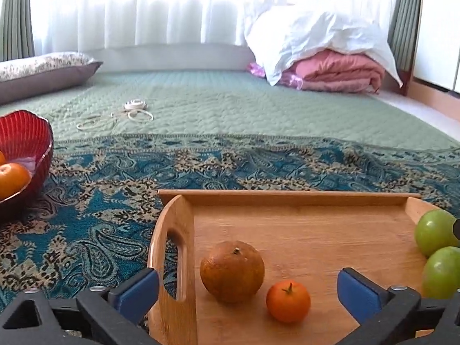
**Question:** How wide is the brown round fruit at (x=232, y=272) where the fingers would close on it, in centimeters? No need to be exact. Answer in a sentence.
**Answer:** The width across the brown round fruit at (x=232, y=272) works out to 5 cm.

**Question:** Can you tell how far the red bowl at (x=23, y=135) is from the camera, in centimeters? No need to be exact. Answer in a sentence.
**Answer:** The distance between the lens and the red bowl at (x=23, y=135) is 39 cm.

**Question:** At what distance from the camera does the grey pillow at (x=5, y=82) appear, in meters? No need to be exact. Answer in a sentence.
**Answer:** From the viewpoint of this photo, the grey pillow at (x=5, y=82) is 0.84 m away.

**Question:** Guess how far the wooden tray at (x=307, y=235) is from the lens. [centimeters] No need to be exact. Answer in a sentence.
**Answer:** From where the picture was taken, the wooden tray at (x=307, y=235) is about 34 cm away.

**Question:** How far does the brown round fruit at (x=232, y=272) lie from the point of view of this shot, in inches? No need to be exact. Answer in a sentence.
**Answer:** Relative to the camera, the brown round fruit at (x=232, y=272) sits at a depth of 9 in.

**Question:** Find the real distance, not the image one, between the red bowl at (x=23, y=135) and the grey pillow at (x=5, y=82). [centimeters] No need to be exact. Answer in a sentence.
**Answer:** The distance of the red bowl at (x=23, y=135) from the grey pillow at (x=5, y=82) is about 81 cm.

